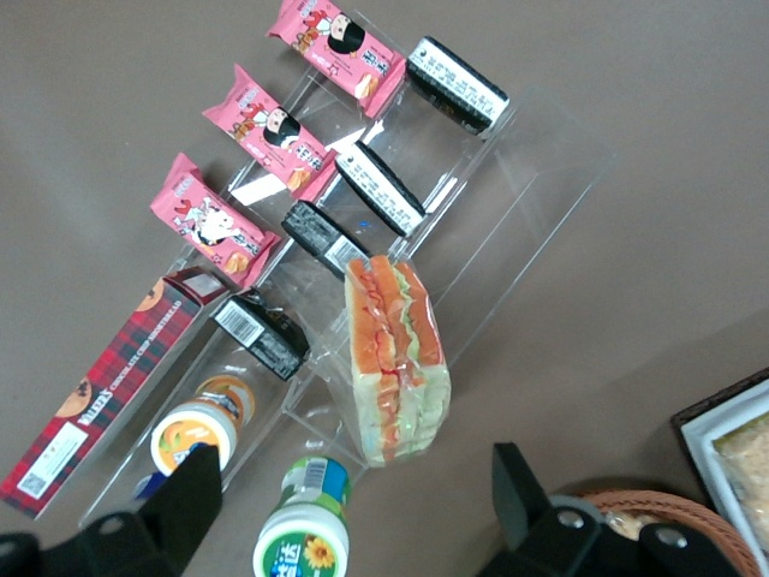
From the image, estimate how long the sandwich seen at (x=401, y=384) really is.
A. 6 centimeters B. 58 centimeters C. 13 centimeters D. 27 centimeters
C.
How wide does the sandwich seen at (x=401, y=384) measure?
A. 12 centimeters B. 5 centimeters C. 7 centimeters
B.
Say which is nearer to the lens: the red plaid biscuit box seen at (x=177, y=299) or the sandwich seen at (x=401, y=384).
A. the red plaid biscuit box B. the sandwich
B.
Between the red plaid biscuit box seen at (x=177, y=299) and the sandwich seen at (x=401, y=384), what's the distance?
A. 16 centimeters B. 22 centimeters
B.
